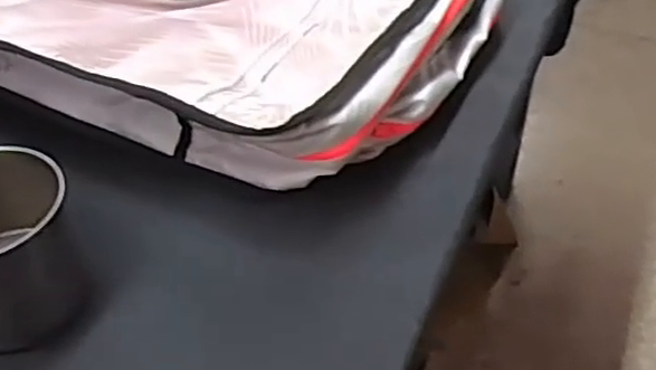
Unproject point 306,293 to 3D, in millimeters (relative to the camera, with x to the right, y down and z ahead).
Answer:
(-16, 83, 582)

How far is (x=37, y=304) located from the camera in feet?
1.64

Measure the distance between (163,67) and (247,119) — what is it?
10.1 centimetres

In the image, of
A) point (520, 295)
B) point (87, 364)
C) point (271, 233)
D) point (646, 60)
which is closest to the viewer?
point (87, 364)

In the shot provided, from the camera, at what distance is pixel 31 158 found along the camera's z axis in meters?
0.50

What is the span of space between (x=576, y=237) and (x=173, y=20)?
1125 mm

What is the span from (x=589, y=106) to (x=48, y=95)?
59.33 inches

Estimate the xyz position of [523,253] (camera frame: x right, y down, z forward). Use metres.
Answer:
(0.395, 0.137, 1.501)

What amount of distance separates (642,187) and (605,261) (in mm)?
265

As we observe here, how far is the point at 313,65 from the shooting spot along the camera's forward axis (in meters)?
0.58

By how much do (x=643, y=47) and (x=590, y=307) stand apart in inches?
38.79

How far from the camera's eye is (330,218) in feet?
1.96

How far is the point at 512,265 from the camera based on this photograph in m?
1.47

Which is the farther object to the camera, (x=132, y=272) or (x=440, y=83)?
(x=440, y=83)

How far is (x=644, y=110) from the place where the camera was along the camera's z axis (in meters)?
1.85

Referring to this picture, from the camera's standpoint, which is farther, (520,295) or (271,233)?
(520,295)

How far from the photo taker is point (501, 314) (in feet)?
4.56

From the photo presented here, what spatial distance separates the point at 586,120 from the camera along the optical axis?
182.7cm

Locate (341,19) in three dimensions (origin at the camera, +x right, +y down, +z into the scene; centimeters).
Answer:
(1.1, -14.0, 62.4)

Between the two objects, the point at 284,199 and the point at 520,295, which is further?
the point at 520,295

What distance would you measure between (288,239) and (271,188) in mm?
42

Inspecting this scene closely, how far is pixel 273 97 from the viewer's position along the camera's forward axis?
1.820 ft

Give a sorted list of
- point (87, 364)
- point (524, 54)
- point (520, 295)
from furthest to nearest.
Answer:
point (520, 295) → point (524, 54) → point (87, 364)
